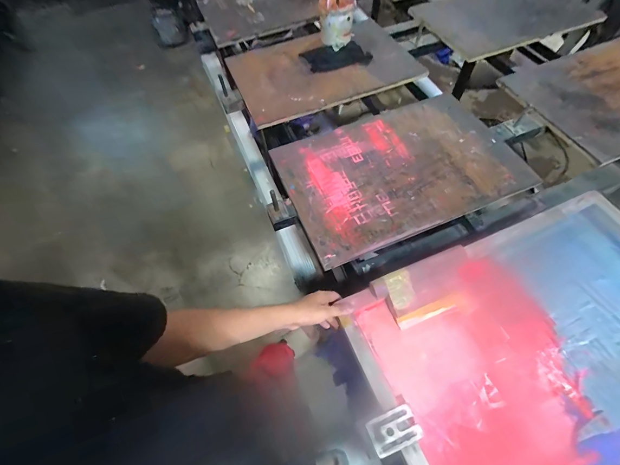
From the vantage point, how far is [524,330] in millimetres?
590

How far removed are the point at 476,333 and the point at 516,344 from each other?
0.07m

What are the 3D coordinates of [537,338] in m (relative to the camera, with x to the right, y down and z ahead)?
(0.433, 0.203, 0.584)

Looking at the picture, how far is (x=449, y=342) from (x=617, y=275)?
1.243 ft

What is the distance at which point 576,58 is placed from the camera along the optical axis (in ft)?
3.39

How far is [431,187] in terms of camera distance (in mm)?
790

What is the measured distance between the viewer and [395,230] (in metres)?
0.72

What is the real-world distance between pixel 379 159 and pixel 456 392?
1.913ft

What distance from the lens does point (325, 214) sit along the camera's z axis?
75.4 centimetres

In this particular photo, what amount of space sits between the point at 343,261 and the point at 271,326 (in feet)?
0.78

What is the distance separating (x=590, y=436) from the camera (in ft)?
1.66

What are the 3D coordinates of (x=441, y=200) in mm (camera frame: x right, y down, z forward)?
(327, -80, 759)

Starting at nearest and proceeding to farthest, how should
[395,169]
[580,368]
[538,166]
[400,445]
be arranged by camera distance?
[400,445]
[580,368]
[395,169]
[538,166]

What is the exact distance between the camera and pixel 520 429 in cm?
51.5

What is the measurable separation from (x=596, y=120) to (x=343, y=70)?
804 mm

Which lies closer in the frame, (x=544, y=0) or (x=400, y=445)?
(x=400, y=445)

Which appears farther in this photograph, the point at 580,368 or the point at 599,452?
the point at 580,368

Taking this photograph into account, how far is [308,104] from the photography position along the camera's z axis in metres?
1.01

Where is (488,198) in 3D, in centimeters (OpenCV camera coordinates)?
(44.4, -8.4, 76.4)

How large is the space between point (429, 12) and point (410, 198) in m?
1.05

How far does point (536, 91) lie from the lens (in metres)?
1.00

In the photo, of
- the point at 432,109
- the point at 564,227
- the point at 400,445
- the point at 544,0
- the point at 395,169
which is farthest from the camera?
the point at 544,0

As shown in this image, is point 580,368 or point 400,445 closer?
point 400,445
